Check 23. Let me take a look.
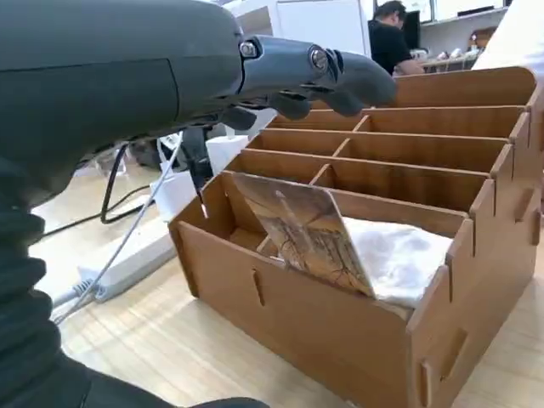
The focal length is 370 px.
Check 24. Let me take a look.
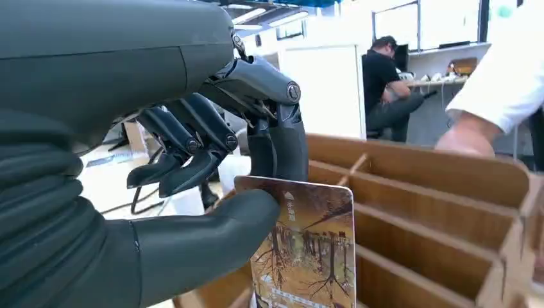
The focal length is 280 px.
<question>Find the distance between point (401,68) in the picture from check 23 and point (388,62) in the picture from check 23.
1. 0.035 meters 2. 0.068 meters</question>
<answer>2</answer>
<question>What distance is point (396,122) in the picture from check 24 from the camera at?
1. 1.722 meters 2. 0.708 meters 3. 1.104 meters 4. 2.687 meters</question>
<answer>1</answer>
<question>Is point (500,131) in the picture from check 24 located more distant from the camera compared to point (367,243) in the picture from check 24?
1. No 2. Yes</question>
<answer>2</answer>
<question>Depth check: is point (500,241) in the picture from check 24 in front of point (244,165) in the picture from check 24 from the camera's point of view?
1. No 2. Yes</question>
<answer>2</answer>
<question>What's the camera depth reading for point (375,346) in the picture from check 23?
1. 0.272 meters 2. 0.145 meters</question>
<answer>2</answer>
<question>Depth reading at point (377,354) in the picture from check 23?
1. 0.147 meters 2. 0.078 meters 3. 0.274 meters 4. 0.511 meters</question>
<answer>1</answer>
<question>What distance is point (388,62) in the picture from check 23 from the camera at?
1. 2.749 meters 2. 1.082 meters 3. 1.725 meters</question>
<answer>3</answer>
